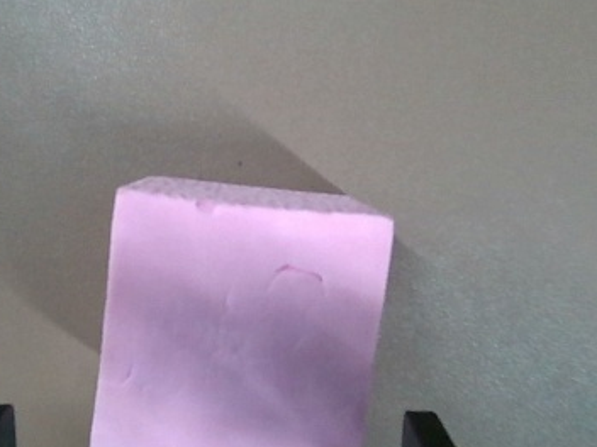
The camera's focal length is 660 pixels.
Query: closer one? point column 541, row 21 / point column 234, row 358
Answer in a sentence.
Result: I'd say point column 234, row 358.
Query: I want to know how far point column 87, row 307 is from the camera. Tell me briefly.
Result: Depth: 0.198 meters.
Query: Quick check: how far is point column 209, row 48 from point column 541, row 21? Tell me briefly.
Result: approx 0.100 meters
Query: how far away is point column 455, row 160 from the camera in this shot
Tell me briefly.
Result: Depth: 0.202 meters.
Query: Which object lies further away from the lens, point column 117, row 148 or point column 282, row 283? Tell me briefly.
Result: Looks like point column 117, row 148.
